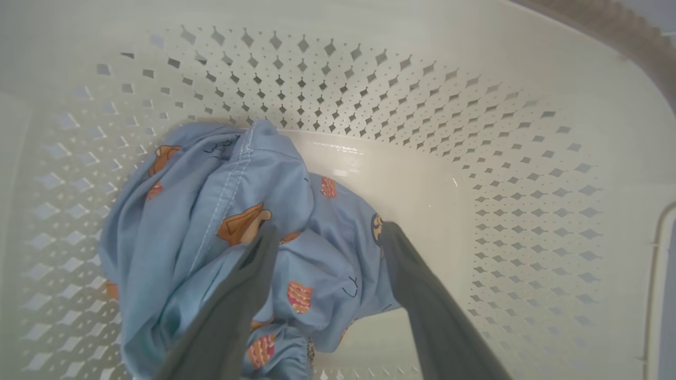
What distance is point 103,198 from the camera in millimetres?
146

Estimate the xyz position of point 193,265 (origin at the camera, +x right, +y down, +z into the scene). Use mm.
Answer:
(-86, 50, 154)

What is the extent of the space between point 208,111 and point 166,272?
11.3 cm

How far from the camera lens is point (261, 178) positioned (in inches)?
6.88

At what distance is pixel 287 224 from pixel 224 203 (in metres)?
0.045

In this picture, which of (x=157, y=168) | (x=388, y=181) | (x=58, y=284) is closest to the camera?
(x=58, y=284)

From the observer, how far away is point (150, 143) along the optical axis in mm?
172

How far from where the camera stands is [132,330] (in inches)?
4.88

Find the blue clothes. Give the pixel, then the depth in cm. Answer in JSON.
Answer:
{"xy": [211, 211], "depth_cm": 16.2}

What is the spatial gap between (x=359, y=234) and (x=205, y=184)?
0.387ft

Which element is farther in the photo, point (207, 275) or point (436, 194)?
point (436, 194)

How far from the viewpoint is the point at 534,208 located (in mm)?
183

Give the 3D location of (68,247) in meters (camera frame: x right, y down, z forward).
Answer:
(-0.138, 0.034, 0.126)

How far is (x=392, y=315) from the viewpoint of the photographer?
231mm

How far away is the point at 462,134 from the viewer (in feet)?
0.629

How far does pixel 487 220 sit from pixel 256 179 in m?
0.195

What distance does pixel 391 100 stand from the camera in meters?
0.165

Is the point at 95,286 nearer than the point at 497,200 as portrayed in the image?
Yes
